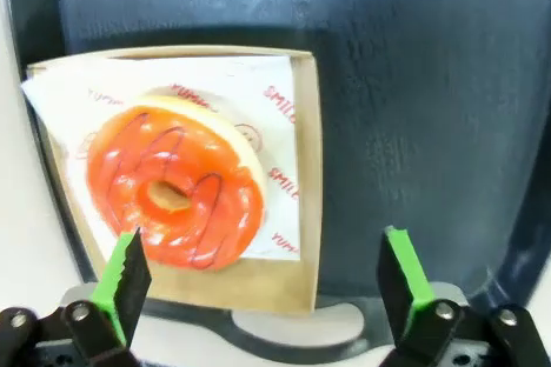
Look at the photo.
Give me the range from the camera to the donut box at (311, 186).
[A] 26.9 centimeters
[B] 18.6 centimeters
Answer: B
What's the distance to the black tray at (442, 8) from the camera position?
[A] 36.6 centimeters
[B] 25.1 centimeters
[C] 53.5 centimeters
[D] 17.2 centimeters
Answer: D
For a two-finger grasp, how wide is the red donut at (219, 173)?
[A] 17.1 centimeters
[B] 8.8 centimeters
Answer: B
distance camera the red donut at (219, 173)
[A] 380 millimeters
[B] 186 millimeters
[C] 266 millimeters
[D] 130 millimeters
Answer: B
